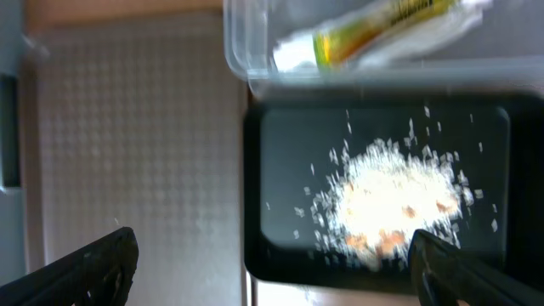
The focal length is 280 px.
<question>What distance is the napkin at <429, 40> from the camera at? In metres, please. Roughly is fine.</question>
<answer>0.26 m</answer>
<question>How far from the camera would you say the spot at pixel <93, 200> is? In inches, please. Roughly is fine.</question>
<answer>14 in</answer>
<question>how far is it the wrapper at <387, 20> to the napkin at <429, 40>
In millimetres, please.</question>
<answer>49 mm</answer>
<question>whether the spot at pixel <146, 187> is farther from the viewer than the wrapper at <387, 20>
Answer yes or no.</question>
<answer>yes</answer>
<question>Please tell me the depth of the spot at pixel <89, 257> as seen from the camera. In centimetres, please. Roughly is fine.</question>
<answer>8 cm</answer>
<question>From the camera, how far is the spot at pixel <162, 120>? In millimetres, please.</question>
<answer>328 mm</answer>
